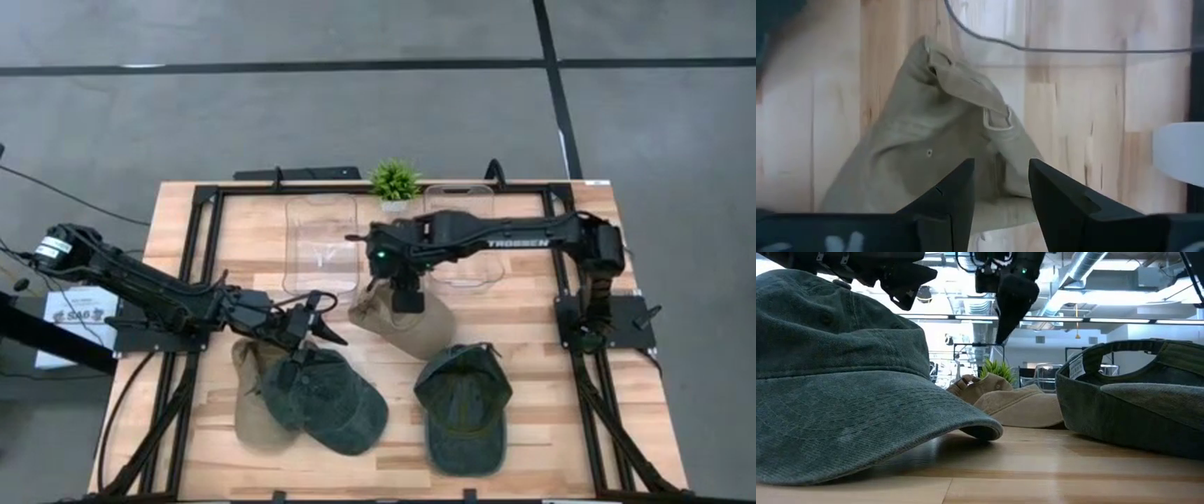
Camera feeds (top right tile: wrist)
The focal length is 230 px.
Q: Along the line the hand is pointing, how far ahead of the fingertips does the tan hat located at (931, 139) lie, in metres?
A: 0.105 metres
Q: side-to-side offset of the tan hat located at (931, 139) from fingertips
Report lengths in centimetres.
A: 5.8 centimetres left
